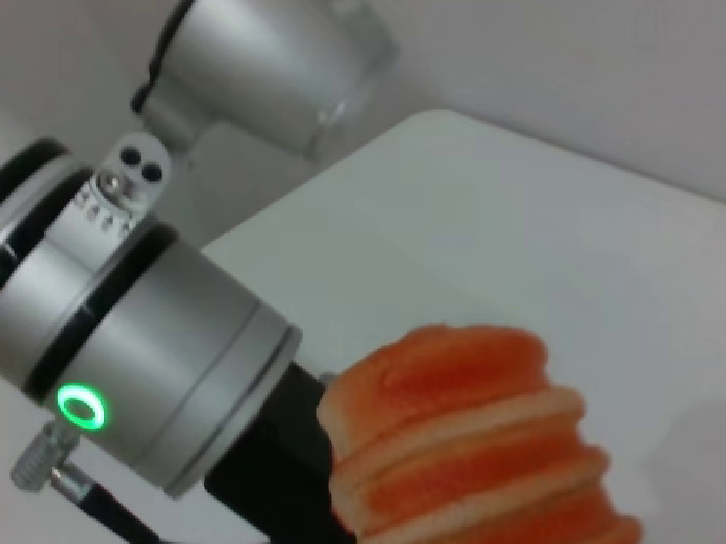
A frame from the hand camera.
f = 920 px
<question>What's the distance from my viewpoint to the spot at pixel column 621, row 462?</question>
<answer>41.6 centimetres.</answer>
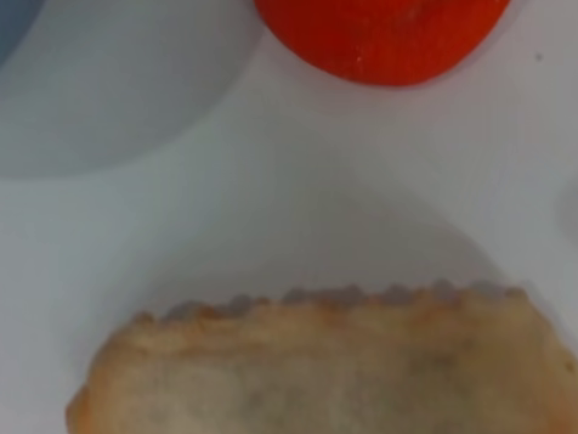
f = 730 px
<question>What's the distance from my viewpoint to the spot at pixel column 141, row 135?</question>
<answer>24.1 centimetres.</answer>
